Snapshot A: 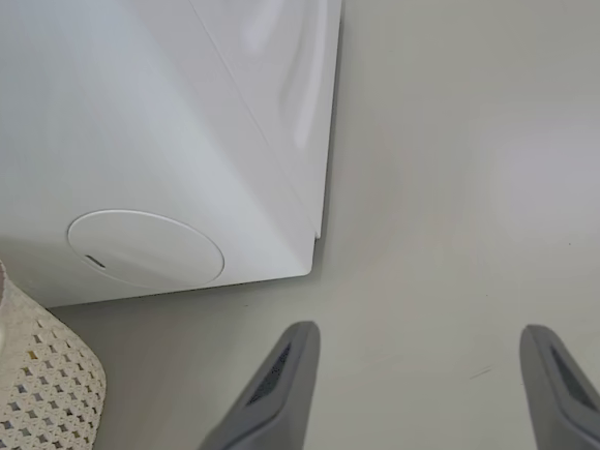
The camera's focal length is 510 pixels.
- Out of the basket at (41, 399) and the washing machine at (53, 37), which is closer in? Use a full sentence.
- From the camera's viewpoint, the closer of the basket at (41, 399) and the washing machine at (53, 37) is the washing machine.
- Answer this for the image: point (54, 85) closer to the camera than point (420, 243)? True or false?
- True.
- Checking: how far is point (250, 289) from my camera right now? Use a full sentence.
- The camera sees point (250, 289) at a depth of 17.5 inches.
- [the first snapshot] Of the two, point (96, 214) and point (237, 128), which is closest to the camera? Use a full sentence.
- In the depth comparison of point (96, 214) and point (237, 128), the closer one is point (237, 128).
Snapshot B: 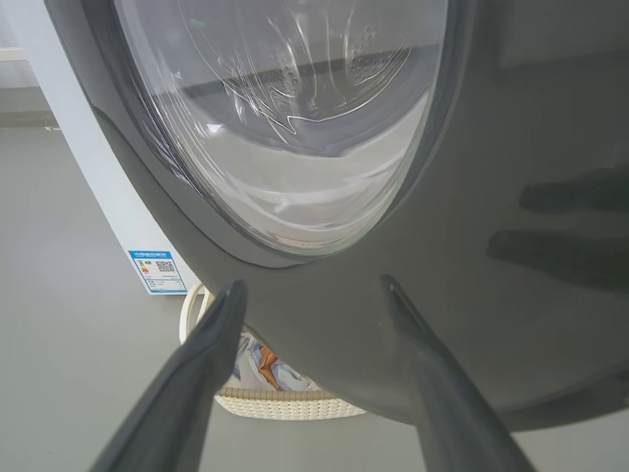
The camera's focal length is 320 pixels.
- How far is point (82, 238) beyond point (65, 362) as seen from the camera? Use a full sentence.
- The camera's distance to point (82, 238) is greater than its distance to point (65, 362) by 8.0 inches.
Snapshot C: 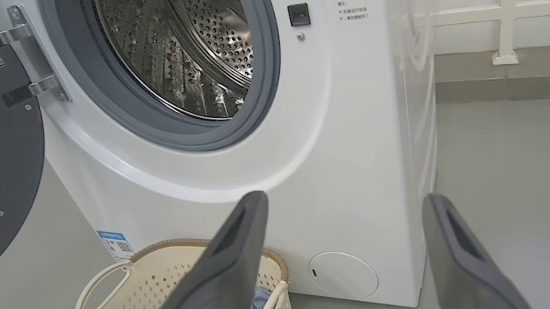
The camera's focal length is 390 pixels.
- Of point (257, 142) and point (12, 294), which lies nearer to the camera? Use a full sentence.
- In the comparison between point (257, 142) and point (12, 294), the closer to the camera is point (257, 142).
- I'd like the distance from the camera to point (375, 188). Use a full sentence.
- The camera's distance to point (375, 188) comes out to 17.9 inches.
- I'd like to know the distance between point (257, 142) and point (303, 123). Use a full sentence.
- The straight-line distance between point (257, 142) and point (303, 123) is 3.1 inches.
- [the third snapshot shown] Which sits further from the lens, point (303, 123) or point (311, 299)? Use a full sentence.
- Between point (311, 299) and point (303, 123), the one lying at greater depth is point (311, 299).
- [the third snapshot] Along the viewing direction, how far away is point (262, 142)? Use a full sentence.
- The distance from the camera to point (262, 142) is 20.0 inches.
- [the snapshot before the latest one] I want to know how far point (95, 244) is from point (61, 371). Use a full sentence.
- The direct distance between point (95, 244) and point (61, 371) works out to 11.4 inches.
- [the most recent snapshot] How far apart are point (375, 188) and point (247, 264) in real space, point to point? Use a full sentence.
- distance from point (375, 188) to point (247, 264) is roughly 15.4 inches
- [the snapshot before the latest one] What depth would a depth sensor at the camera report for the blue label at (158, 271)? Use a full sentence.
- The camera is separated from the blue label at (158, 271) by 21.1 inches.
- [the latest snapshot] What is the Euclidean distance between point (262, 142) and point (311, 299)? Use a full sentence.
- As the crow flies, point (262, 142) to point (311, 299) is 11.6 inches.
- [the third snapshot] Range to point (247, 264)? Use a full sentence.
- By my estimate, point (247, 264) is 3.3 inches from the camera.
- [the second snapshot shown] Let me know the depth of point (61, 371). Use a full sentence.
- Point (61, 371) has a depth from the camera of 19.4 inches.
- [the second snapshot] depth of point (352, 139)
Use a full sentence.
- Point (352, 139) appears at a camera distance of 16.3 inches.
